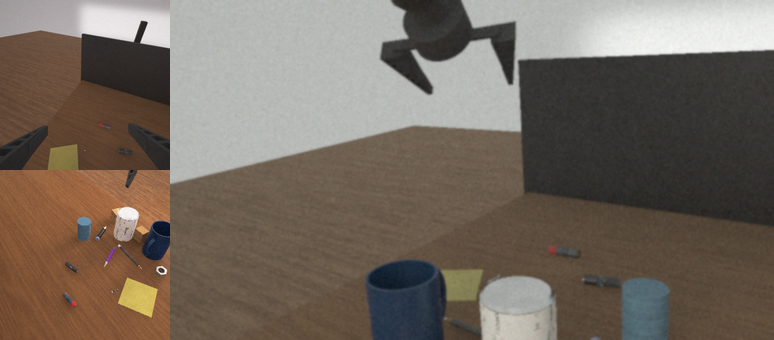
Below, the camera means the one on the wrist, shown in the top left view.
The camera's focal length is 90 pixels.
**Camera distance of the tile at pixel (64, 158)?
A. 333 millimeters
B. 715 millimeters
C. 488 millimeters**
A

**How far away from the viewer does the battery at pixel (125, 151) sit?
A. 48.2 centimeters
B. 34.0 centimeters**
B

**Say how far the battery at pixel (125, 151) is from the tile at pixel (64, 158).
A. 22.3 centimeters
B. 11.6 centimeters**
A

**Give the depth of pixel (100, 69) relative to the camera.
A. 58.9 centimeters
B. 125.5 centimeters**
A

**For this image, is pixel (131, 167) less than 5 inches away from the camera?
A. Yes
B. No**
B

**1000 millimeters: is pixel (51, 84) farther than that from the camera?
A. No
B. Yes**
B

